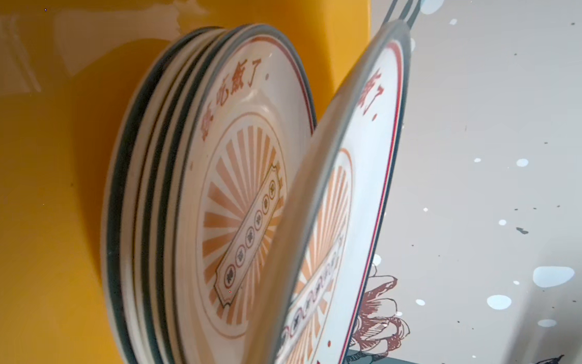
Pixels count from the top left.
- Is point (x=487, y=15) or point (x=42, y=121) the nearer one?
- Point (x=42, y=121).
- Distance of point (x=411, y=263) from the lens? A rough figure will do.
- 453 millimeters.
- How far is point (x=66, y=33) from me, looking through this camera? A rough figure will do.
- 108 millimeters.
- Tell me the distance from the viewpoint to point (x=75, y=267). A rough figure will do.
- 117 millimeters.
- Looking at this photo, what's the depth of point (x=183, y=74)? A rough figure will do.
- 121 millimeters.
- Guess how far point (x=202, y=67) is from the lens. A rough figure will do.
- 123 millimeters.
